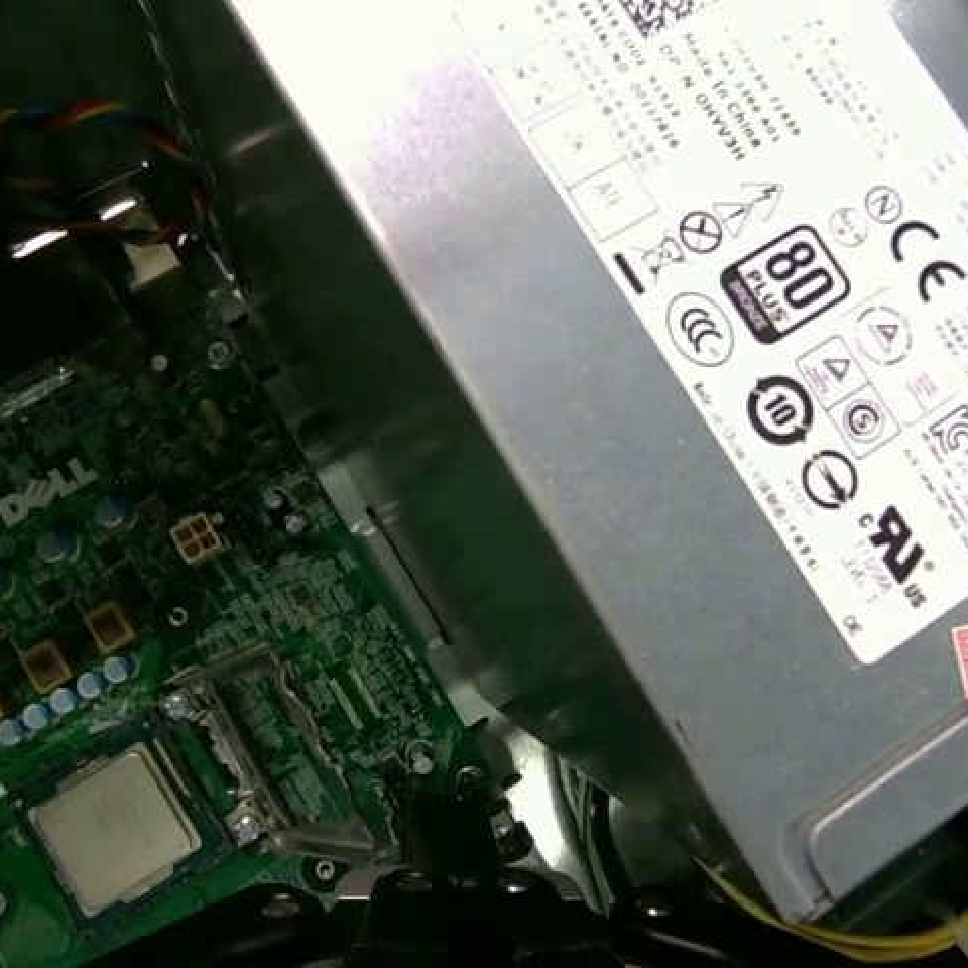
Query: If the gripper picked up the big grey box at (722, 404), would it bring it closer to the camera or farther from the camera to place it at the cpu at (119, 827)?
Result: farther
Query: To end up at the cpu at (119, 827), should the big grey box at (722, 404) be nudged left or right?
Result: left
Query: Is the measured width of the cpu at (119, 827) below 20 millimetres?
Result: no
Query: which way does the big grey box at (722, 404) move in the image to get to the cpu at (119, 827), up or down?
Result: down
